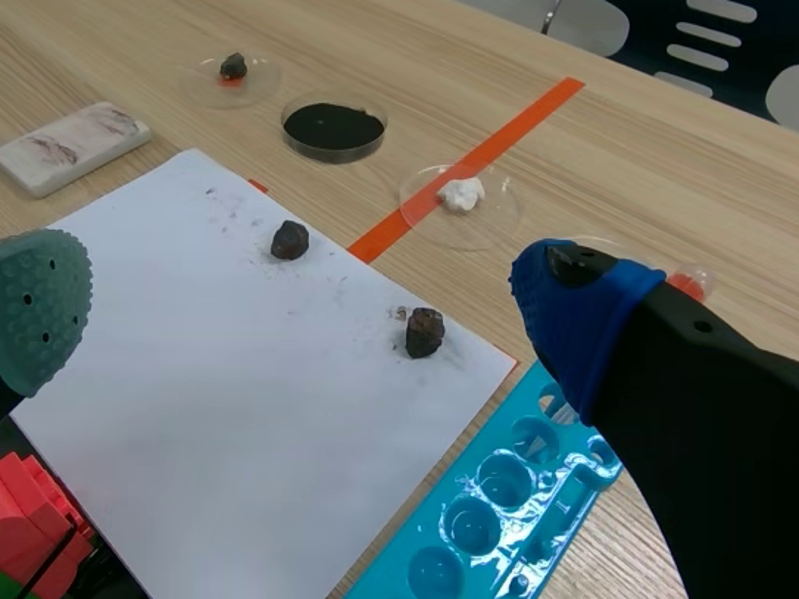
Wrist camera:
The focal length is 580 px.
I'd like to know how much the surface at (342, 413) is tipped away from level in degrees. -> 0
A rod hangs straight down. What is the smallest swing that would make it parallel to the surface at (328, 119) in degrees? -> 87
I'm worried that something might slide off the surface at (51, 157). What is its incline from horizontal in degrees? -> 3
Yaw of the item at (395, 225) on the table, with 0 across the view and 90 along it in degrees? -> 51
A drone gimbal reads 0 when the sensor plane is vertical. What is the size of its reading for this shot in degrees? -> 52
